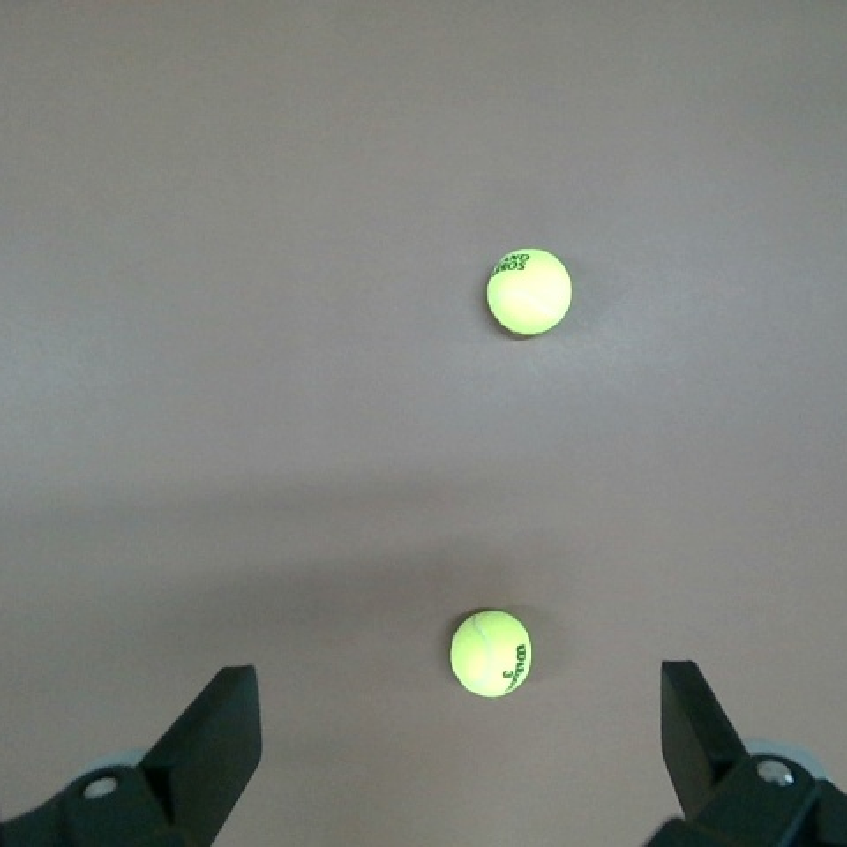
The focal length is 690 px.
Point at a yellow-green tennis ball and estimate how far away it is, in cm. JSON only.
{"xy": [491, 648], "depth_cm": 52.5}
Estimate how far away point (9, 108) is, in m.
0.56
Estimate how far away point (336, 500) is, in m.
0.58
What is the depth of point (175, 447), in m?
0.57
